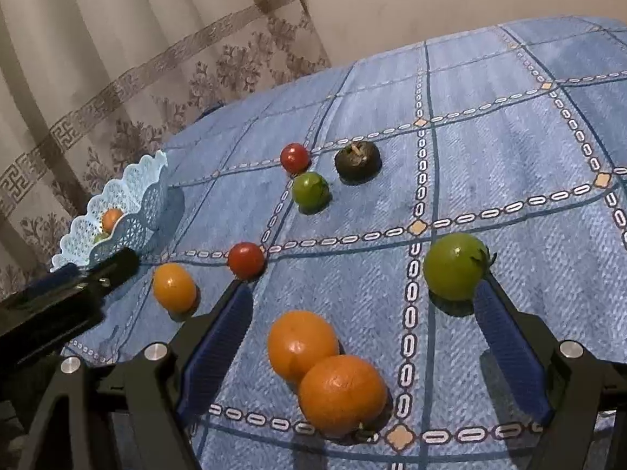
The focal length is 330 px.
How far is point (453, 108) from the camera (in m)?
0.300
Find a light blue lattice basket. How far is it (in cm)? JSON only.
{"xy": [145, 205], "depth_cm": 27.9}
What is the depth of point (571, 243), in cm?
15.3
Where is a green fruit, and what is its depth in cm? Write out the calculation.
Pixel: (457, 262)
Opposite edges: (438, 296), (472, 236)
Span in the image = sqrt((472 - 438)**2 + (296 - 236)**2) = 69 px
Physical span ~ 3.3 cm
Distance from the camera = focal length * physical span / span in the image = 330 * 3.3 / 69 = 15.8 cm
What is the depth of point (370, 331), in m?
0.165
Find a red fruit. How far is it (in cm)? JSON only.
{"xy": [244, 257], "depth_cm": 22.2}
